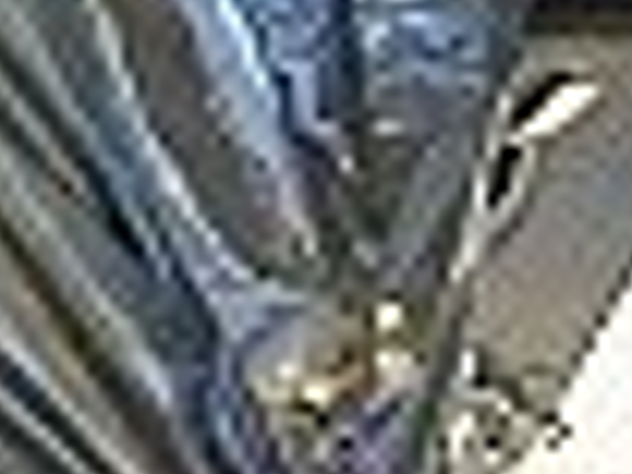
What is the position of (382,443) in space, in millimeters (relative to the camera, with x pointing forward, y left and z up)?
(140, -8, -25)

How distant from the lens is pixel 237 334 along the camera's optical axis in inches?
5.14

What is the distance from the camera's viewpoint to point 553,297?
0.597 metres

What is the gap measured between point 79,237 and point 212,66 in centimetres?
2.8

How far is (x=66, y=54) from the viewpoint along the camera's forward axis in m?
0.129

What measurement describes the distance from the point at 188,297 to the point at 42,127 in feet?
0.087

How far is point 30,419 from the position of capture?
0.390ft

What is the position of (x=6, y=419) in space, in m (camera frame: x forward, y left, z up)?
(0.118, 0.034, -0.020)

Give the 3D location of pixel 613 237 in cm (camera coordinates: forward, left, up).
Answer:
(62.2, -15.2, 0.1)

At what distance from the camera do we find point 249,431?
126 millimetres

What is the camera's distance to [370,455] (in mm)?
140

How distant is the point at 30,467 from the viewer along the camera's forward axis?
0.118m

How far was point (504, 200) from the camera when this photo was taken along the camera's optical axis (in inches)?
22.76

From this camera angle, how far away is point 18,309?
12.1cm
